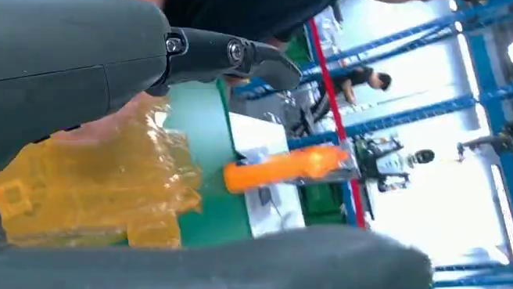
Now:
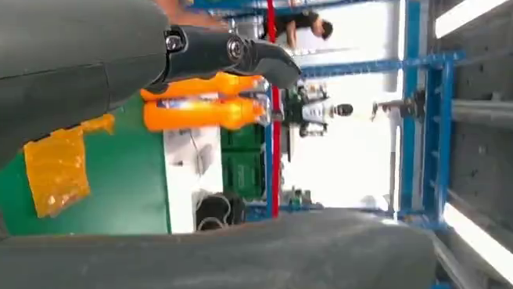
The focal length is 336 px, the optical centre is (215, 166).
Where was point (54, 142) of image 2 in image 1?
[154, 226]
